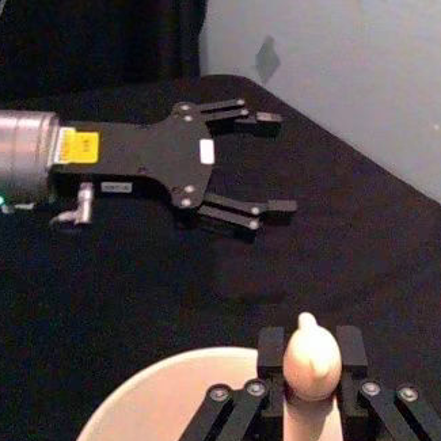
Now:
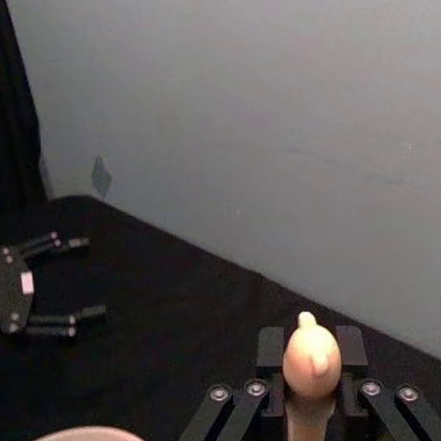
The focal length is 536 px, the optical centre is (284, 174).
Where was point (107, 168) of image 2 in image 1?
[277, 51]
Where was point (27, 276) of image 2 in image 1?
[208, 143]
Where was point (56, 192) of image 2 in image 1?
[212, 67]
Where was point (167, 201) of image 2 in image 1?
[344, 100]
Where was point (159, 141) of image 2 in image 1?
[353, 27]
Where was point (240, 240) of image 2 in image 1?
[430, 164]
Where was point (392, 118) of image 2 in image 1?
out of view
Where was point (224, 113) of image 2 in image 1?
out of view
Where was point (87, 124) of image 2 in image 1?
out of view
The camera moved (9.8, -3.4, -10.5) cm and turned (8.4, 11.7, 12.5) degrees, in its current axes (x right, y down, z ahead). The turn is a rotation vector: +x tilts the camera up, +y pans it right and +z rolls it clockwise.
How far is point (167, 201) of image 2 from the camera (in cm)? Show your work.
In image 1: (344, 100)
Lens distortion: small
With the camera's turn undone = (344, 100) rotated by (-8.4, -11.7, -12.5) degrees = (226, 179)
Shift in x = 226 − 167 = 59 px
Pixels from centre = 226 − 284 = -58 px
Depth = (focal length × move right − pixels from centre × move ahead) / shift = (536 × 9.8 − (-58) × (-10.5)) / 59 = (5252.8 − 609) / 59 = 4643.8 / 59 = 78.7 cm
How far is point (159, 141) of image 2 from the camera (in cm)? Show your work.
In image 1: (353, 27)
Lens distortion: small
With the camera's turn undone = (353, 27) rotated by (-8.4, -11.7, -12.5) degrees = (219, 109)
Shift in x = 219 − 159 = 60 px
Pixels from centre = 219 − 284 = -65 px
Depth = (focal length × move right − pixels from centre × move ahead) / shift = (536 × 9.8 − (-65) × (-10.5)) / 60 = (5252.8 − 682.5) / 60 = 4570.3 / 60 = 76.2 cm
